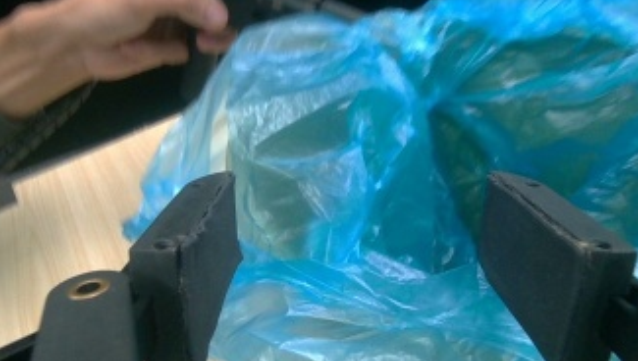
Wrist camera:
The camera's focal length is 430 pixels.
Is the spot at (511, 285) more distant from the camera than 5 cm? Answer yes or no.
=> Yes
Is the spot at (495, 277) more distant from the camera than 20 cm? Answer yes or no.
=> No
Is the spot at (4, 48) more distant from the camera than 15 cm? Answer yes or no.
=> Yes
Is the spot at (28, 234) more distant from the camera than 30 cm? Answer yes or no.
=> Yes
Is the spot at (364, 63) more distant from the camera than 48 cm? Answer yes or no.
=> No
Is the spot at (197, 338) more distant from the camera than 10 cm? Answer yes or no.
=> No
